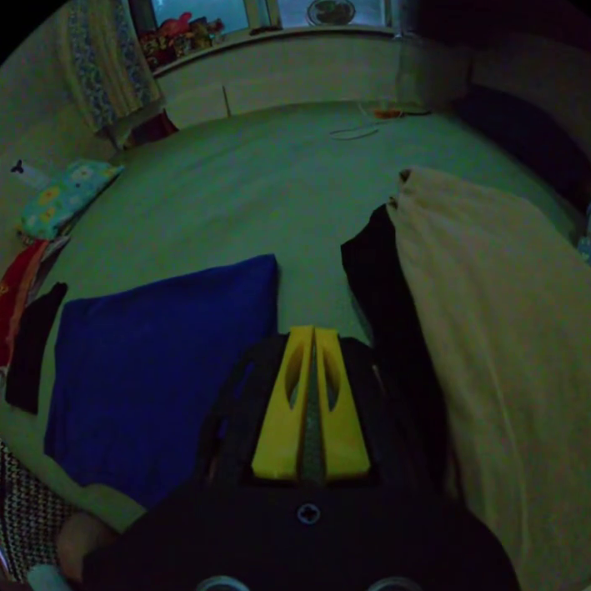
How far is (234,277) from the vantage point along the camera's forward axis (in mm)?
447

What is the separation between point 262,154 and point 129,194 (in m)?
0.723

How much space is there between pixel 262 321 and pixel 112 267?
606mm

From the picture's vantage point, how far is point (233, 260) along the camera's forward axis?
504mm

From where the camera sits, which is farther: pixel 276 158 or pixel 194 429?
pixel 276 158

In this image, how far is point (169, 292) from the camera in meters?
0.472

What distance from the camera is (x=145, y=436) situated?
1.003 feet

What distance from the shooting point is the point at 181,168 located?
3.275ft

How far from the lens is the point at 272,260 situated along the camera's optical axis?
44.9cm

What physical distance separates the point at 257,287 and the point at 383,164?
60.9 centimetres

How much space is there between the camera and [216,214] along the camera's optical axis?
640mm

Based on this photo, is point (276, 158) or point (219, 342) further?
point (276, 158)

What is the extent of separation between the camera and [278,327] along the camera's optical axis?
0.386 metres

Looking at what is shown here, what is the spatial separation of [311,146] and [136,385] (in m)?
0.976

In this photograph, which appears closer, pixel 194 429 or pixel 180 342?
pixel 194 429

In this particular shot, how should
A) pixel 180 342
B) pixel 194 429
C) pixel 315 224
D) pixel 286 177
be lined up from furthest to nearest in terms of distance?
pixel 286 177 → pixel 315 224 → pixel 180 342 → pixel 194 429

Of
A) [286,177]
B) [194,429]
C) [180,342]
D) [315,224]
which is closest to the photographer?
[194,429]

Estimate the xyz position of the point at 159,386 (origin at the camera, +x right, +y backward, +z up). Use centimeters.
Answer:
(-24.6, -35.6, -15.0)

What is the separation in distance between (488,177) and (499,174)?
0.086 metres

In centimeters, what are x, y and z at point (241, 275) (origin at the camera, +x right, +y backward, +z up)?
(-10.4, -44.5, 4.0)

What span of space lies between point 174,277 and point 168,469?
15.11 inches

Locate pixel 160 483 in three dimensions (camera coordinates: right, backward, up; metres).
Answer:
(-0.225, -0.254, -0.281)

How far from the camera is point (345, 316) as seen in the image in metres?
0.374
